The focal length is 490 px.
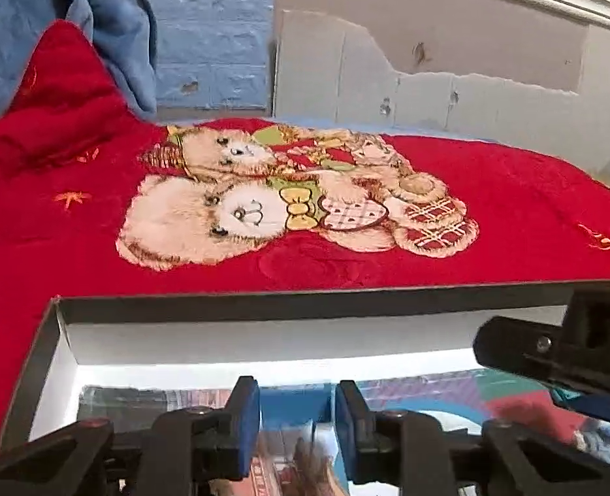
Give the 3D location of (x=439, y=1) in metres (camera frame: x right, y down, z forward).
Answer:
(0.265, -0.488, 0.850)

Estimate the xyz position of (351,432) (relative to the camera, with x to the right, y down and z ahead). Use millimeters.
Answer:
(10, 40, 102)

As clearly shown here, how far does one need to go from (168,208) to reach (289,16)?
0.587m

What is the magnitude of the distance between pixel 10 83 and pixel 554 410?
22.32 inches

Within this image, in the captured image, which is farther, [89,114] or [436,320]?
[89,114]

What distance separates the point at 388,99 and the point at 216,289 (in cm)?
73.5

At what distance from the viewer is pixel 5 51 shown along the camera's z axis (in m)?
0.441

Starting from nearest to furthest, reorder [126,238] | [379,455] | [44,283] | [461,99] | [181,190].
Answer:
[379,455] < [44,283] < [126,238] < [181,190] < [461,99]

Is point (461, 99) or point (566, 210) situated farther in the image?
point (461, 99)

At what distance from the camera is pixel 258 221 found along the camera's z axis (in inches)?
15.16

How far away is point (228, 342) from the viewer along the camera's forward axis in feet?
0.707

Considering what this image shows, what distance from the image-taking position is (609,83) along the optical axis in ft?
3.283

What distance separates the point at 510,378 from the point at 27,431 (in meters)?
0.219

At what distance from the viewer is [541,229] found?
41.5 cm

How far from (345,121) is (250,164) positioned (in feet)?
1.632

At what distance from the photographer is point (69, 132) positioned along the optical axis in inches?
18.43

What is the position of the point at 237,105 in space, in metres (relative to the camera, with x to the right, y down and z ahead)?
(-0.122, -0.261, 0.860)

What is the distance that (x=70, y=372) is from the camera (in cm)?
19.3

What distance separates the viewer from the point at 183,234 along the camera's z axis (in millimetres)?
351

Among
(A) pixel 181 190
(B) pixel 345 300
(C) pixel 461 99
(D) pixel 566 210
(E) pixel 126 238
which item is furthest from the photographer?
(C) pixel 461 99

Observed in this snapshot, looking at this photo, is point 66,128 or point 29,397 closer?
point 29,397

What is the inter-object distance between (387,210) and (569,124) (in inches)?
34.52

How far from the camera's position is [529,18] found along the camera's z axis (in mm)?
894
